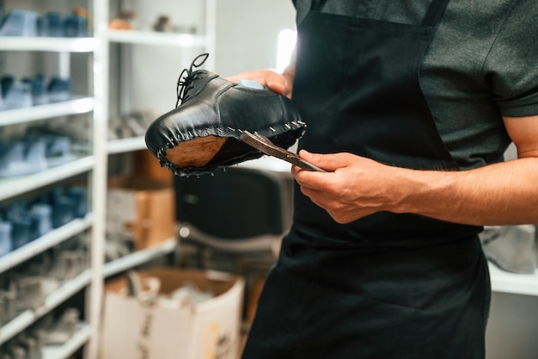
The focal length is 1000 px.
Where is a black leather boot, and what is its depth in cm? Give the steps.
Location: (219, 122)
Edges: (145, 136), (296, 110)
Apparent size = √((296 - 145)² + (136 - 110)²) = 153 px
Real size ≈ 25.5 cm
Distance from the camera = focal length · real size / apparent size = 1000 · 25.5 / 153 = 166.7 cm
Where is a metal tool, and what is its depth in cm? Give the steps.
Location: (276, 151)
Edges: (241, 133), (326, 171)
Apparent size = √((326 - 241)² + (171 - 133)²) = 93 px
Real size ≈ 14.5 cm
Distance from the camera = focal length · real size / apparent size = 1000 · 14.5 / 93 = 155.9 cm
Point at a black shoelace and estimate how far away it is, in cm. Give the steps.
Location: (188, 78)
Edges: (175, 106), (202, 53)
Apparent size = √((202 - 175)² + (106 - 53)²) = 59 px
Real size ≈ 10.3 cm
Distance from the camera = focal length · real size / apparent size = 1000 · 10.3 / 59 = 174.6 cm
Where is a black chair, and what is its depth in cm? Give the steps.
Location: (234, 213)
Edges: (176, 215), (290, 210)
Apparent size = √((290 - 176)² + (215 - 210)²) = 114 px
Real size ≈ 39.9 cm
Distance from the camera = focal length · real size / apparent size = 1000 · 39.9 / 114 = 350.0 cm
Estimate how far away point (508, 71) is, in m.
1.625
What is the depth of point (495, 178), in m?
1.621
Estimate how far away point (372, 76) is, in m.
1.757
